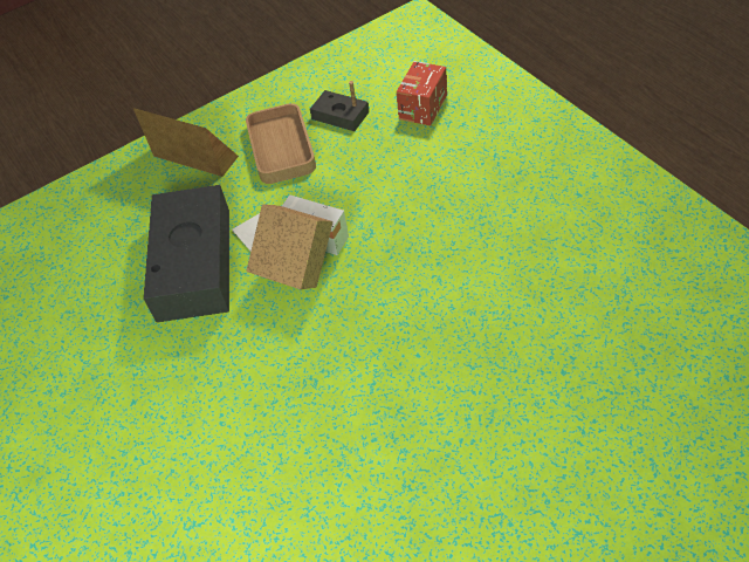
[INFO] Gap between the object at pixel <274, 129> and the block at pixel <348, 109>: 1.3 cm
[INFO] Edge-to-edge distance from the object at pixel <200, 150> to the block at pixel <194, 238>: 6.7 cm
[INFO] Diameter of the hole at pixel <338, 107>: 2.1 cm
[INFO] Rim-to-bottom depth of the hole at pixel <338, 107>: 0.8 cm
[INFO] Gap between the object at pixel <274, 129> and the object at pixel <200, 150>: 2.2 cm
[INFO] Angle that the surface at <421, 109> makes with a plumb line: 0 deg
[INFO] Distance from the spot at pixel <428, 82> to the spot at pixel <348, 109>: 12.4 cm
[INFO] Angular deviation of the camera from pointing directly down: 38 deg
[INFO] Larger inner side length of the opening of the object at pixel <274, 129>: 12.7 cm
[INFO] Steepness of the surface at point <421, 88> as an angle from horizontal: 0 deg
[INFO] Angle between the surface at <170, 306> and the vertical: 0 deg
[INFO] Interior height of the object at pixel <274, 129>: 1.7 cm
